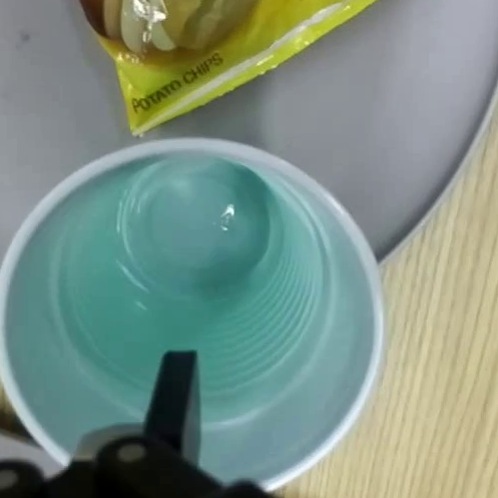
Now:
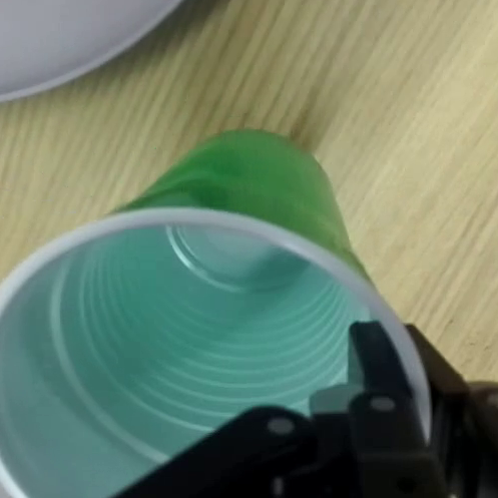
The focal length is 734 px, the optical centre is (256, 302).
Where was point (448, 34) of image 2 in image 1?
out of view
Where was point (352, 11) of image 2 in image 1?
out of view
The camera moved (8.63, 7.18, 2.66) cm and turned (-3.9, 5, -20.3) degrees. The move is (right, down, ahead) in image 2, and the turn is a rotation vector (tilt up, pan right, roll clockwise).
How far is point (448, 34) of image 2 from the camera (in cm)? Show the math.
Same point in image 1: out of view, so can't triangulate
Depth by eye: about 27.1 cm
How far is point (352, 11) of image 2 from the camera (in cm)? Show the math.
Same point in image 1: out of view, so can't triangulate
Depth by eye: about 26.7 cm
